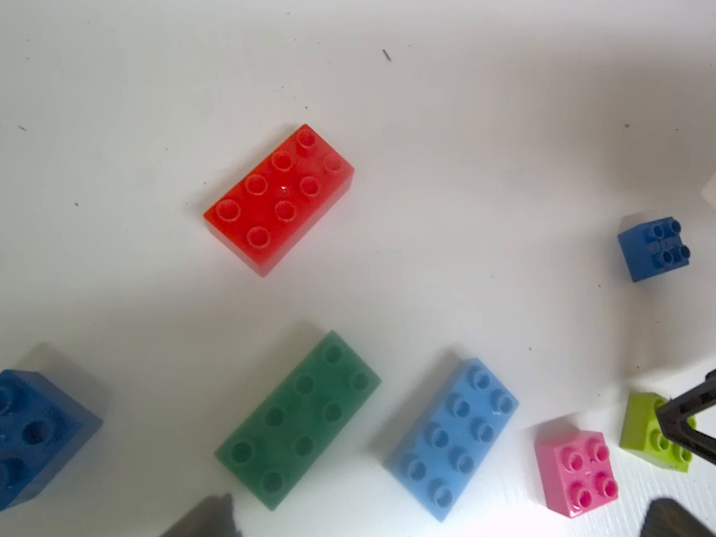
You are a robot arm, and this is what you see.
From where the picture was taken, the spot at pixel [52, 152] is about 211 mm away.
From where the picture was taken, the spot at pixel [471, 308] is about 221 mm away.
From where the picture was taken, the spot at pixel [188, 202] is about 214 mm away.
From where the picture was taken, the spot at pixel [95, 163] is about 213 mm away.
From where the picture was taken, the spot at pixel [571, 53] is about 279 mm away.
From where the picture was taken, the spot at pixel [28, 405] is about 170 mm away.
